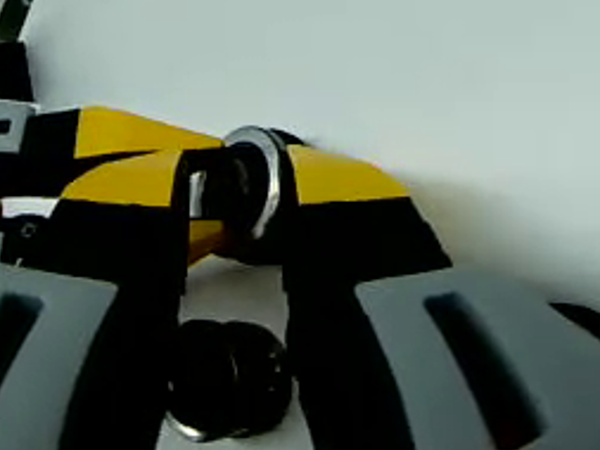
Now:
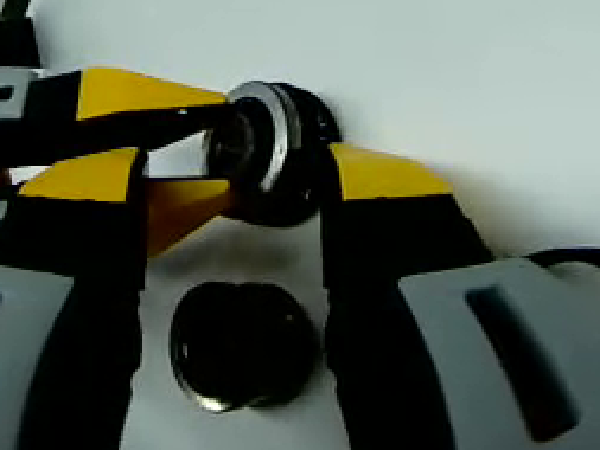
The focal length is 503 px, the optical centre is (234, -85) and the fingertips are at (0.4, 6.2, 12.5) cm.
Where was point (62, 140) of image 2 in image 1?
[59, 177]
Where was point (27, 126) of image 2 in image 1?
[23, 160]
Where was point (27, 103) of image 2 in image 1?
[24, 137]
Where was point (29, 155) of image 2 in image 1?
[26, 186]
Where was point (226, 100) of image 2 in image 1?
[222, 144]
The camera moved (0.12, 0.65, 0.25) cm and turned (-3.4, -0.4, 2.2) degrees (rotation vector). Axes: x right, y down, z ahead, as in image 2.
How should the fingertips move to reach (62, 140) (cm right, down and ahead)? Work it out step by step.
Match in image 1: (59, 177)
Lens distortion: too large to triangulate
Depth ≈ 14.3 cm
Right of the camera ≈ -5.5 cm
Down from the camera ≈ 7.3 cm
Offset = (right, down, depth) - fingertips = (-5.5, 7.3, 14.3) - (0.4, 6.2, 12.5) = (-5.9, 1.1, 1.8) cm
Between the fingers? no
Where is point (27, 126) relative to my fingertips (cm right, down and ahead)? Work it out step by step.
Match in image 1: (23, 160)
Lens distortion: too large to triangulate
Depth ≈ 14.4 cm
Right of the camera ≈ -6.8 cm
Down from the camera ≈ 6.9 cm
Offset = (right, down, depth) - fingertips = (-6.8, 6.9, 14.4) - (0.4, 6.2, 12.5) = (-7.2, 0.7, 1.9) cm
Between the fingers? no
